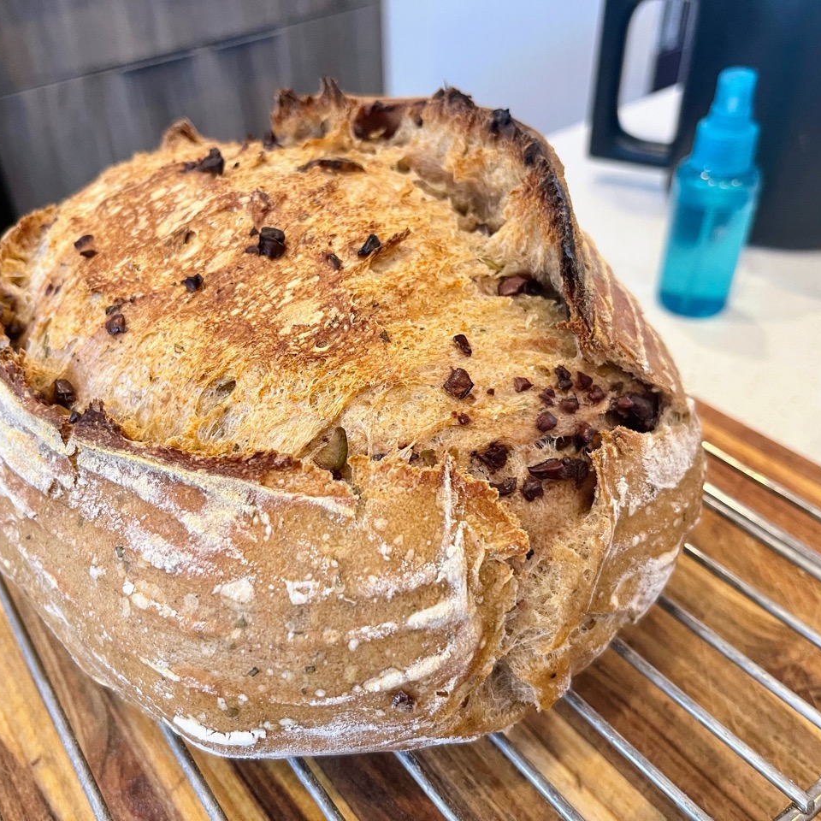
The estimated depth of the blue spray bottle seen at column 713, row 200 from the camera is 51.1 centimeters.
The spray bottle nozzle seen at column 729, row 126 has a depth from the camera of 47.7 centimeters.
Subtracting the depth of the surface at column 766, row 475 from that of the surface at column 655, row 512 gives -11.0 centimeters.
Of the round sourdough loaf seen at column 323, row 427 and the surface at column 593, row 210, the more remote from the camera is the surface at column 593, row 210.
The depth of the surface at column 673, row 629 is 39.4 centimeters.
